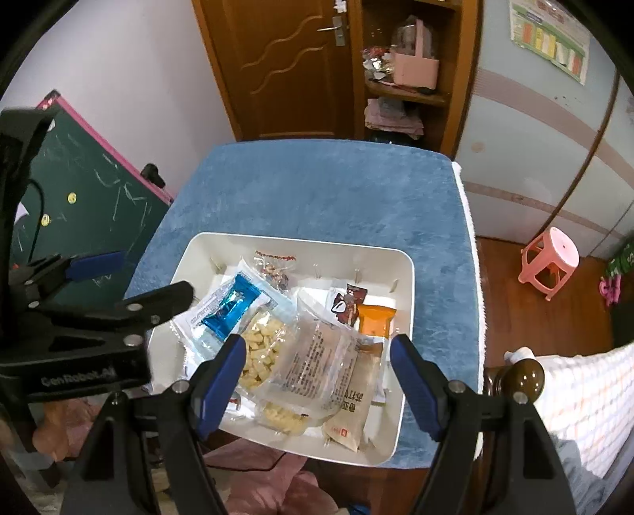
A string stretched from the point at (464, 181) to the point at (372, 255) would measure 36 in.
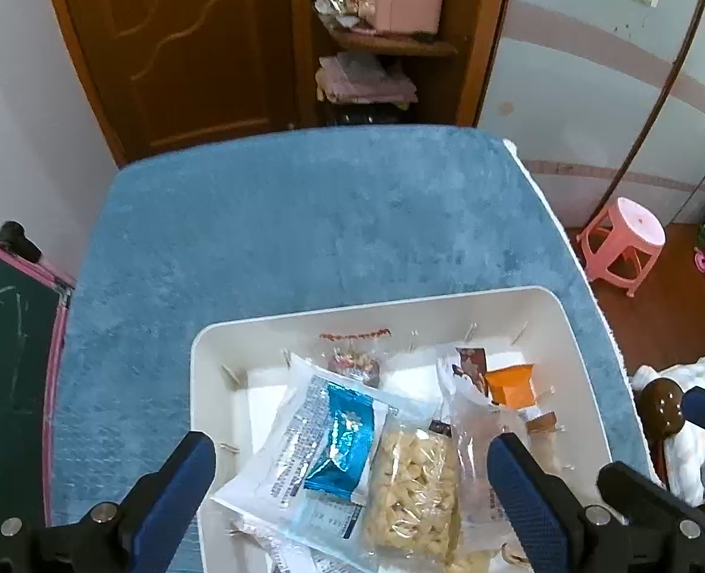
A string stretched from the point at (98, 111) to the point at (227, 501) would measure 63 in.
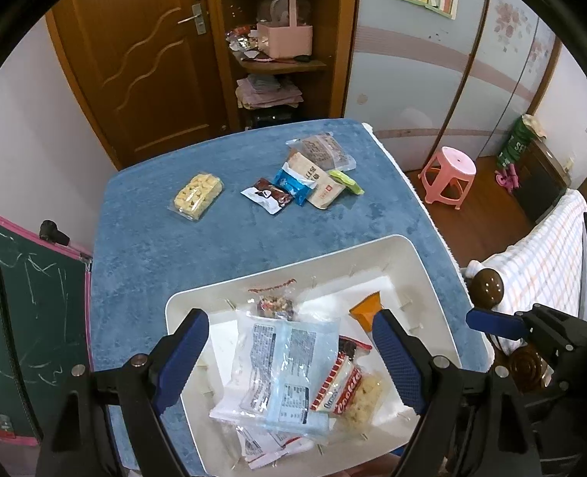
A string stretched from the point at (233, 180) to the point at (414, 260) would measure 14 in.
